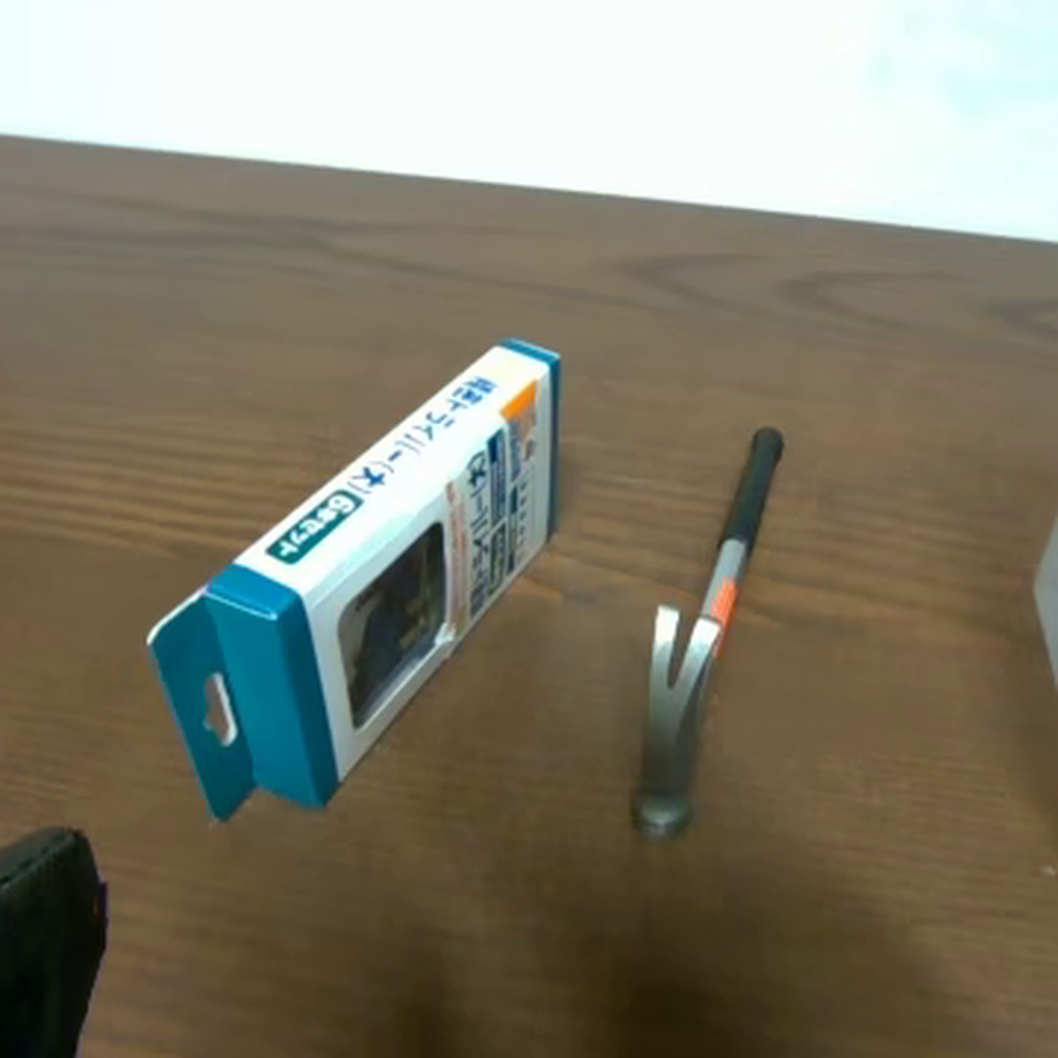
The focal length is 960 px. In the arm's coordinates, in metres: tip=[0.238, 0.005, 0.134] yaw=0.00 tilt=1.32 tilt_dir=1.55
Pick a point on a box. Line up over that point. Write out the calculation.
Box: at (298, 650)
Spot straight below the gripper: below the image
Offset right in the image ≈ -0.072 m
Offset up in the image ≈ 0.102 m
Image right, in the arm's axes = (cos(yaw), sin(yaw)) = (cos(0.00), sin(0.00)) = (1.000, 0.000)
Image up, in the arm's axes = (-sin(yaw), cos(yaw)) = (0.000, 1.000)
Move = offset right × image right + offset up × image up = -0.072 × (1.000, 0.000) + 0.102 × (0.000, 1.000) = (-0.072, 0.102) m
Target = tip + move = (0.238, 0.005) + (-0.072, 0.102) = (0.166, 0.107) m
Distance to move = √((-0.072)² + 0.102²) = 0.125 m
Lined up before moving (within 0.02 m)? 0.125 ≥ 0.02, so no
